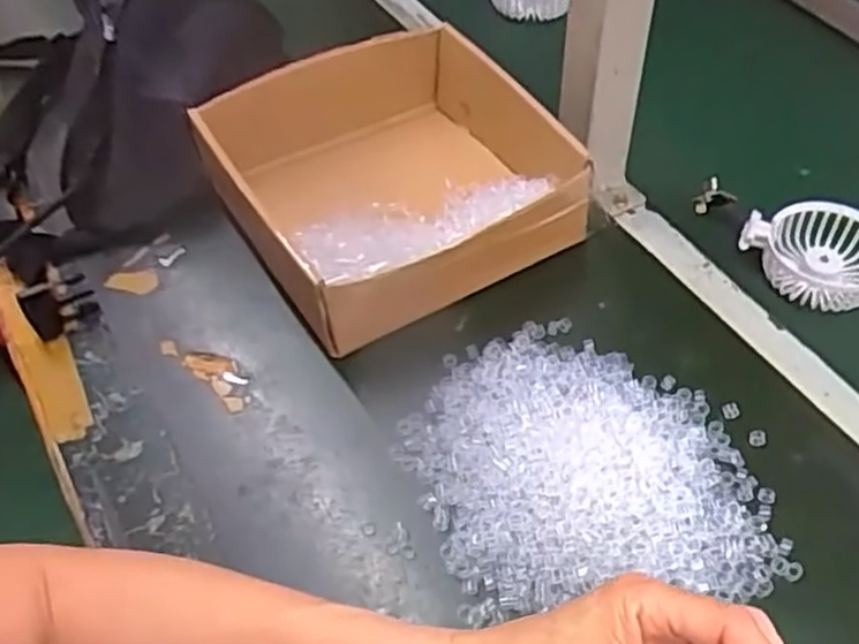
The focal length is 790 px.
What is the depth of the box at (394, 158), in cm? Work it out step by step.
Edge pixels: (258, 258), (554, 115)
Real span ≈ 23.2 cm
Apparent span = √((554 − 258)² + (258 − 115)²) = 329 px
Distance from the camera = focal length × real span ÷ apparent span = 790 × 23.2 ÷ 329 = 55.7 cm
